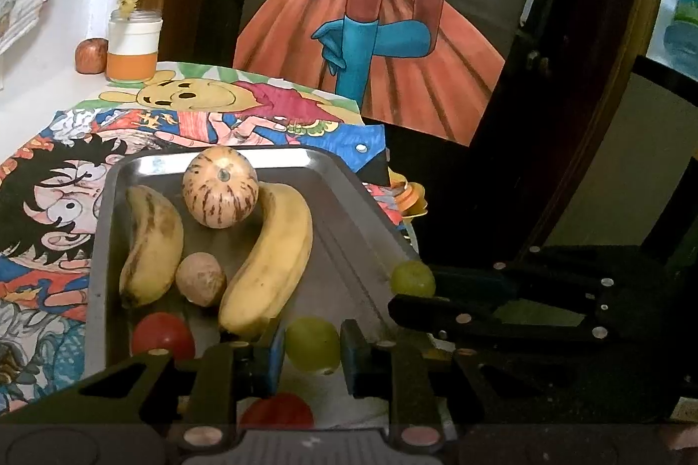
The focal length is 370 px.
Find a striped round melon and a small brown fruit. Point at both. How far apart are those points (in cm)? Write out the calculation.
Striped round melon: at (220, 185), depth ≈ 22.3 cm
Small brown fruit: at (201, 278), depth ≈ 18.6 cm
Gap in the image plane ≈ 5.3 cm
Depth gap = 22.3 - 18.6 = 3.7 cm
Straight-line distance = sqrt(gap in the image plane^2 + depth gap^2) = sqrt(5.3^2 + 3.7^2) = 6.5 cm
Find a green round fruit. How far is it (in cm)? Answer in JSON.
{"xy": [312, 343], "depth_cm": 14.9}
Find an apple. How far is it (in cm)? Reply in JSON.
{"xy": [92, 56], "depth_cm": 44.3}
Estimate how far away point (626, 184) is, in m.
0.49
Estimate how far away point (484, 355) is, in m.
0.09
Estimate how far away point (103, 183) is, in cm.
26.4
